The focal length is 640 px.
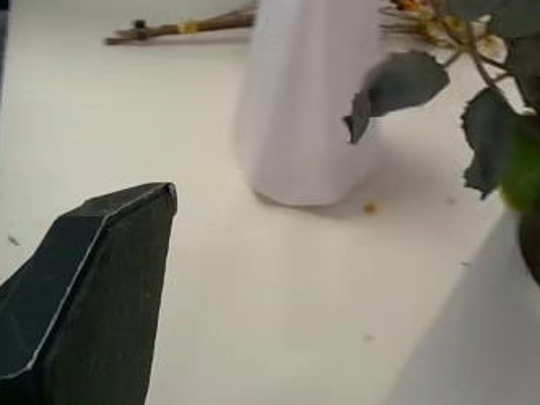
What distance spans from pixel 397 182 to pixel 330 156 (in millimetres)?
75

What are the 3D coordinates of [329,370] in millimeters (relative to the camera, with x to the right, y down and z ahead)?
(27, 74, 292)

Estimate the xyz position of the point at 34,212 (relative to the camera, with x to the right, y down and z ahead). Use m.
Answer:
(-0.123, 0.004, 0.346)

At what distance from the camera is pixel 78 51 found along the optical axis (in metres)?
0.44

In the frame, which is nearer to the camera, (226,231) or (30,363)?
(30,363)

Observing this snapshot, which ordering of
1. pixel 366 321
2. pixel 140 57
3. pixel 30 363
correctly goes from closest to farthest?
pixel 30 363, pixel 366 321, pixel 140 57

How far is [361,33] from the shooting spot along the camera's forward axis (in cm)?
28.3

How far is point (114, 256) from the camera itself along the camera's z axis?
77 mm

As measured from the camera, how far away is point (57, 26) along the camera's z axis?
0.46 meters

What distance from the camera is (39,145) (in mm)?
378

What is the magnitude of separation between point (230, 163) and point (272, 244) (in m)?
0.06

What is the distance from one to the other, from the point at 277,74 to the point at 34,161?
6.30 inches

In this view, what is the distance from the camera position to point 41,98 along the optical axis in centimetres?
40.5

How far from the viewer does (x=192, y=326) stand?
305mm

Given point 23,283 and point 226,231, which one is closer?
point 23,283

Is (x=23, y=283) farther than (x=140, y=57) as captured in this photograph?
No

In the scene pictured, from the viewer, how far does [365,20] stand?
281mm

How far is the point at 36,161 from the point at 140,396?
31.0cm

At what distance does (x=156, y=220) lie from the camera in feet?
0.31

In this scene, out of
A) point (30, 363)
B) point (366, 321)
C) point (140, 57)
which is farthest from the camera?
point (140, 57)

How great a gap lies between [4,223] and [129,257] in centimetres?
28.3

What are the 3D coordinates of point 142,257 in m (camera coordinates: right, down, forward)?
(-0.017, 0.007, 0.088)
